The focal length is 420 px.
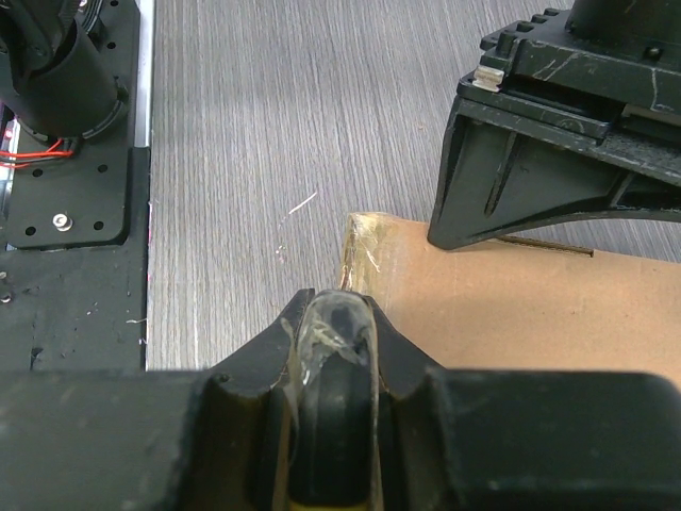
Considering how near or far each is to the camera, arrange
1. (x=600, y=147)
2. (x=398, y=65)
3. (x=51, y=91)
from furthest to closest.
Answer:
(x=398, y=65) → (x=51, y=91) → (x=600, y=147)

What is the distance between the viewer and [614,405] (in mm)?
33

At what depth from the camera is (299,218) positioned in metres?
0.28

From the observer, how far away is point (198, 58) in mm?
311

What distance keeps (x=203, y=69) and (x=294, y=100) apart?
0.238 ft

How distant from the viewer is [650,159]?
124mm

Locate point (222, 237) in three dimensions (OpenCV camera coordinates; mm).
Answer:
(-77, -11, 268)

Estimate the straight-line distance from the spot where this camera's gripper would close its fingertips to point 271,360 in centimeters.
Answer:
6.5

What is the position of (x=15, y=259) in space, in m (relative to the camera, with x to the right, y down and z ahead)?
(-0.199, 0.003, 0.251)

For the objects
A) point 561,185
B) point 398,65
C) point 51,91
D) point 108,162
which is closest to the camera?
point 561,185

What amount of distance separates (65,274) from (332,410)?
0.24m

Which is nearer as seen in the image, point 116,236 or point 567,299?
point 567,299

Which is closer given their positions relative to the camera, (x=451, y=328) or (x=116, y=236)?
(x=451, y=328)

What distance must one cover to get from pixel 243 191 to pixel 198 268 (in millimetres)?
60

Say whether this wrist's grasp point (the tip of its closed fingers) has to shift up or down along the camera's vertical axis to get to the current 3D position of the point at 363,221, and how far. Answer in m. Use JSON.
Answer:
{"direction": "up", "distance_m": 0.035}

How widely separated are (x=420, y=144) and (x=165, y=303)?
20.2 centimetres

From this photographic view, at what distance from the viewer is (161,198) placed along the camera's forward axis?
27.4cm

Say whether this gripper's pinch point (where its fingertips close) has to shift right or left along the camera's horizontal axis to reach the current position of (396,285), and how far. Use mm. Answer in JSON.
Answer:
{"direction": "right", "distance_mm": 29}

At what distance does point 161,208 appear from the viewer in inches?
10.71

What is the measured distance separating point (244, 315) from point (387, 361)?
7.15 inches

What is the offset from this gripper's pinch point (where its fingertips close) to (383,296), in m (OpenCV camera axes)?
(0.023, 0.002, 0.050)

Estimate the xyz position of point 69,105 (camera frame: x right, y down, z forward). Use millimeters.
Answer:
(-162, -89, 245)

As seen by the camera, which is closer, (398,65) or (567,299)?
(567,299)

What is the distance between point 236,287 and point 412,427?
0.753 ft

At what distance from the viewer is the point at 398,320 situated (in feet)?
0.64

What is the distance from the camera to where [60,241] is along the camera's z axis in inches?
9.95

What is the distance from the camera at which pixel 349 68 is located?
1.037ft
